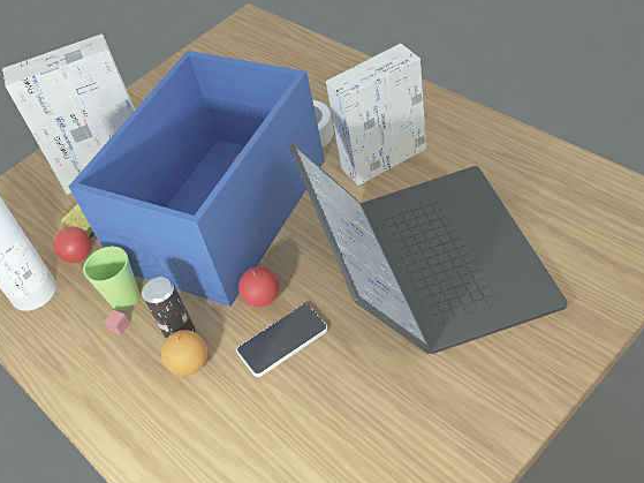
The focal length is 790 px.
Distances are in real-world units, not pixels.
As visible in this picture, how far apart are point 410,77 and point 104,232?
605 mm

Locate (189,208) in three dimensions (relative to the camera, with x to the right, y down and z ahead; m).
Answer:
(-0.260, -0.066, 1.534)

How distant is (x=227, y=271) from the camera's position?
1321 millimetres

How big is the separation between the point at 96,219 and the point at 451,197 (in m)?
0.631

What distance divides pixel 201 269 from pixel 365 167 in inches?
15.12

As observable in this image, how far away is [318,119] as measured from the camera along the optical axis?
64.19 inches

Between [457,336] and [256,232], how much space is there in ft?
1.291

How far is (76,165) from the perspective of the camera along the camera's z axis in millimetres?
1578

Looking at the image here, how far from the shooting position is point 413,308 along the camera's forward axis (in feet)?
4.228

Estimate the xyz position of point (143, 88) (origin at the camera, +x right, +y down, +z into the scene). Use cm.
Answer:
(-41.5, -35.6, 182.1)

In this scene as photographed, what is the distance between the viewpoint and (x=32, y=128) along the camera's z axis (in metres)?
1.486

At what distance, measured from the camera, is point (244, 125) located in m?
1.576

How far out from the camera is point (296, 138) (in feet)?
4.697

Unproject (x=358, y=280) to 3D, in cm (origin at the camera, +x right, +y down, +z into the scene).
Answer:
(5.3, 5.7, 113.6)

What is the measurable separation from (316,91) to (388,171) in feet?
1.003

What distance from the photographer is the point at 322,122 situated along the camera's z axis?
1.570m

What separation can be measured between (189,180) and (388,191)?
1.338ft

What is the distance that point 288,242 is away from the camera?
56.68 inches
